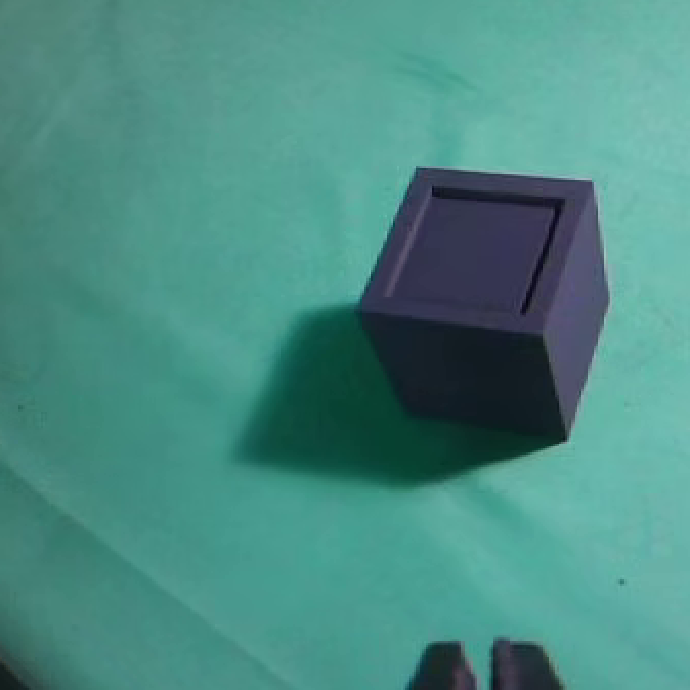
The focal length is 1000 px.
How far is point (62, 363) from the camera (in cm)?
53.5
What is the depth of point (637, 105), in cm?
54.7
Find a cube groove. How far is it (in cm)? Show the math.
Pixel: (478, 252)
Endpoints: (414, 243), (540, 260)
Apparent span = √((540 - 414)² + (260 - 243)²) = 127 px
Real span ≈ 5.5 cm
Depth = focal length × real span / apparent span = 1000 × 5.5 / 127 = 43.3 cm
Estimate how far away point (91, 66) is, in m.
0.668
